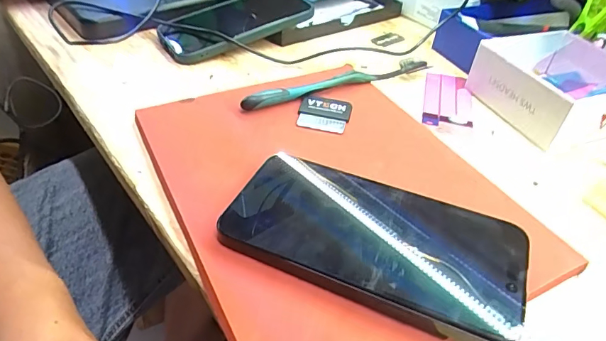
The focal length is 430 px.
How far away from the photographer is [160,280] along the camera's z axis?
1.472 feet

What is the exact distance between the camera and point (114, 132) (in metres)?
0.314

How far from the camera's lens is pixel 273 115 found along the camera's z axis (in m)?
0.333

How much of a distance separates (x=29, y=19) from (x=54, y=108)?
357mm

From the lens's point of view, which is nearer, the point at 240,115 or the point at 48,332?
the point at 48,332

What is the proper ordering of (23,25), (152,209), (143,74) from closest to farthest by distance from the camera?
(152,209) → (143,74) → (23,25)

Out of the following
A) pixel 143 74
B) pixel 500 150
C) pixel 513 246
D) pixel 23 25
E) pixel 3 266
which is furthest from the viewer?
pixel 23 25

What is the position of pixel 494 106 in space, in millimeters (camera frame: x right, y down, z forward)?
(159, -53, 359)

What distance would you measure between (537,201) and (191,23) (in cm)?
32.6

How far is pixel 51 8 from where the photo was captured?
0.441 meters

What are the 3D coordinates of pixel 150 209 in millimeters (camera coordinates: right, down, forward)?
(-94, 24, 267)

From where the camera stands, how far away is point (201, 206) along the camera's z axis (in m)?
0.258

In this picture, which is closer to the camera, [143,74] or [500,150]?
[500,150]

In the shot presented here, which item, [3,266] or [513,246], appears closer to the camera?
[3,266]

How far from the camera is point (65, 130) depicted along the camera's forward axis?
80.9 centimetres

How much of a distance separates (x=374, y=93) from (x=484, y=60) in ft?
0.308

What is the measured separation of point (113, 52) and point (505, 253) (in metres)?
0.367

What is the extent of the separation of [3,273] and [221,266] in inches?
3.82

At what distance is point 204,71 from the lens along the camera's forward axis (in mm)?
389

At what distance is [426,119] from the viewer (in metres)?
0.352

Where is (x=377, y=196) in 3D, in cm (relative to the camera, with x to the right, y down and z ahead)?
(4.3, 1.5, 25.4)

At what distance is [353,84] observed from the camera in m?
0.369

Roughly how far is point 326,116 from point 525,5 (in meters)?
0.253
